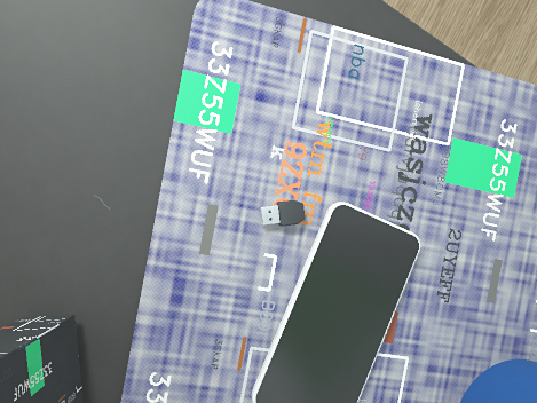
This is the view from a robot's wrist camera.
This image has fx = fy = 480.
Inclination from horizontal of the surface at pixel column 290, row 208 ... 1°
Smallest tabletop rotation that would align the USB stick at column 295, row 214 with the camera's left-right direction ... 7°
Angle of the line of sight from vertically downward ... 10°
